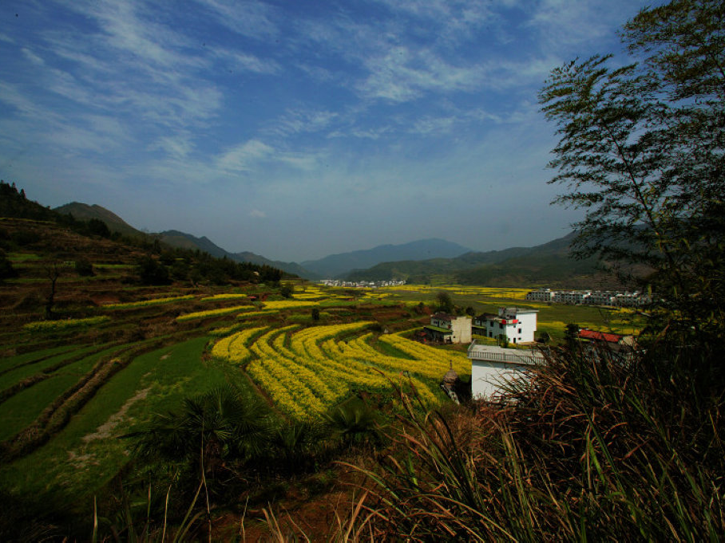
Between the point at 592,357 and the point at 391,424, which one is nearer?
the point at 391,424

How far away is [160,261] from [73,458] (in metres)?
47.9

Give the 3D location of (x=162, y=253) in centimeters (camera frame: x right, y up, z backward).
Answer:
(-3998, 344, -5633)

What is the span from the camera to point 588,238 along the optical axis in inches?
314

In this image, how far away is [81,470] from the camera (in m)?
9.14

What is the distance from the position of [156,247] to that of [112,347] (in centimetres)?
4978

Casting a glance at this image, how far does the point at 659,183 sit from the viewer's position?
22.7ft

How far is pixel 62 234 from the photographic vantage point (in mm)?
47975

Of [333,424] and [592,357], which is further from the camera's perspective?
[333,424]

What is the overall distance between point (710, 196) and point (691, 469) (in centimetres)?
611

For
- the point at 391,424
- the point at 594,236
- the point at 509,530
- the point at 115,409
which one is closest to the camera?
the point at 509,530

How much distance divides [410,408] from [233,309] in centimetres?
4013

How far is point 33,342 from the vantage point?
66.0ft

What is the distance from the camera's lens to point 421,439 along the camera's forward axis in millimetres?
2104

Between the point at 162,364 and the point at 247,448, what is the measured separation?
58.8ft

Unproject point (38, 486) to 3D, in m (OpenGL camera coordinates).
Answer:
(-9.60, -6.38, -8.14)

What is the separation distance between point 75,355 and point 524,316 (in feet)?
142

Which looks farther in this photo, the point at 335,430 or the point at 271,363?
the point at 271,363

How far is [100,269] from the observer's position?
122ft

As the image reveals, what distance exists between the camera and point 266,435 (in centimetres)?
726

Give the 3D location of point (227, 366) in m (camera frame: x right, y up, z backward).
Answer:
(-9.86, -6.88, -20.74)

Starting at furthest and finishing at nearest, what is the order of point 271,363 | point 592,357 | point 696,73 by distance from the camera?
point 271,363
point 696,73
point 592,357

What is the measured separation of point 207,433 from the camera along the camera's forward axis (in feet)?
21.0
